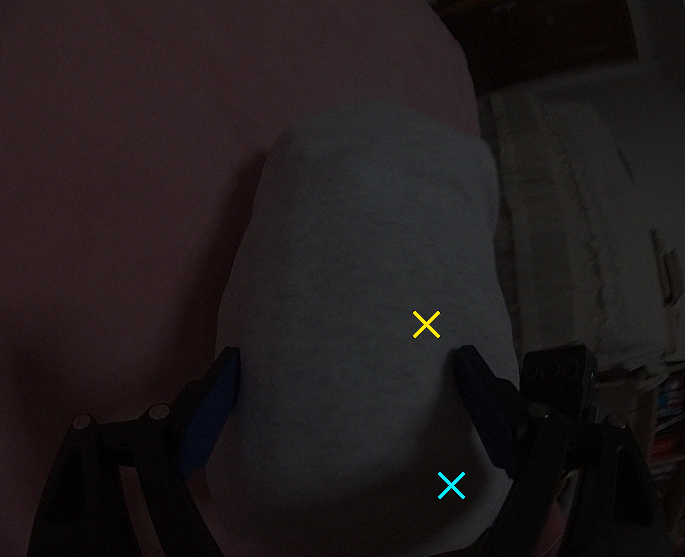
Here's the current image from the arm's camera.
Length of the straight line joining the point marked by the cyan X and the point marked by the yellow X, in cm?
I get 6.3 centimeters.
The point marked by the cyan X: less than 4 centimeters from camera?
no
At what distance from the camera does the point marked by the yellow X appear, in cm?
Its depth is about 10.9 centimeters.
